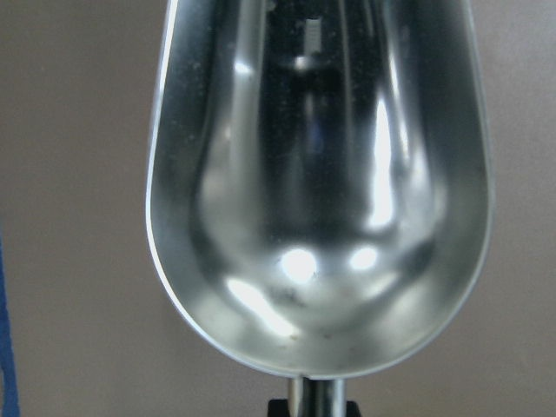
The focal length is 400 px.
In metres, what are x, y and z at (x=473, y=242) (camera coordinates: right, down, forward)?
(0.060, 0.011, 0.122)

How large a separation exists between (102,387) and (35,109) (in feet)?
0.554

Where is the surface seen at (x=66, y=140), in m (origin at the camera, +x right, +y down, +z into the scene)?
(-0.113, -0.036, 0.214)

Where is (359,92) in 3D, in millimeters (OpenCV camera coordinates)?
(25, -35, 122)

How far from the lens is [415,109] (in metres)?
0.124

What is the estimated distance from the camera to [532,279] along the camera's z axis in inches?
10.64

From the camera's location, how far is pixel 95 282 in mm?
233

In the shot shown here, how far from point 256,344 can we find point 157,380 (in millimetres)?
185

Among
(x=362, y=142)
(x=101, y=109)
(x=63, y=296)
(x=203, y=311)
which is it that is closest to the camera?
(x=203, y=311)

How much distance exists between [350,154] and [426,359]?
0.679 ft

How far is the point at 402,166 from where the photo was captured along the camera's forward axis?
0.123m

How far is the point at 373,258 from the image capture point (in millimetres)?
117

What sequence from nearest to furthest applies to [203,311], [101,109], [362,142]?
1. [203,311]
2. [362,142]
3. [101,109]

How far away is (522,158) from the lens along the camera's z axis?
249mm

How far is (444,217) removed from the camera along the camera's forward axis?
122 millimetres

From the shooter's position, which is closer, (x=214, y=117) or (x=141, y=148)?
(x=214, y=117)

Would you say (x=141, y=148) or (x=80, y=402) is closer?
(x=141, y=148)

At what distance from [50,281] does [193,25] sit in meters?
0.183

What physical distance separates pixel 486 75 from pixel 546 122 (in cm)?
5.1

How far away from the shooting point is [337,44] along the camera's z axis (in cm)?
11.9

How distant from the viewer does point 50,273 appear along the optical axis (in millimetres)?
229
